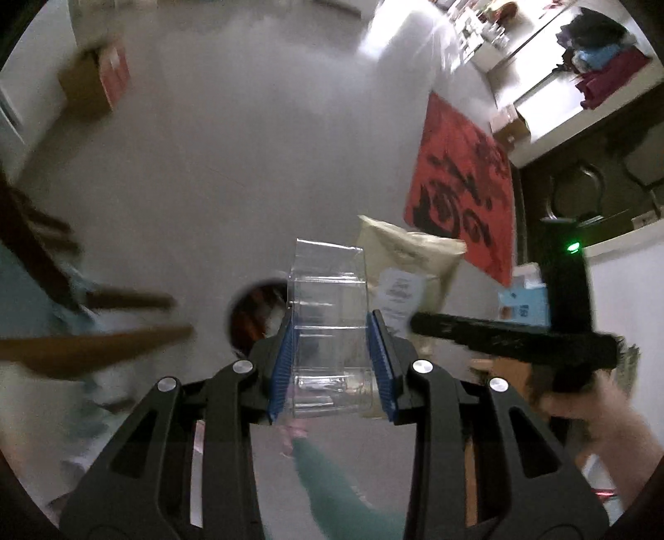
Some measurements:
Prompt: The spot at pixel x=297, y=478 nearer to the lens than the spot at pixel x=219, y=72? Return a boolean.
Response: true

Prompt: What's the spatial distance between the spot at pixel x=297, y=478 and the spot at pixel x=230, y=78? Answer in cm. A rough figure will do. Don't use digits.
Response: one hundred sixty-one centimetres

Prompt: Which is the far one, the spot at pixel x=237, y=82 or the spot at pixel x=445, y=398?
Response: the spot at pixel x=237, y=82

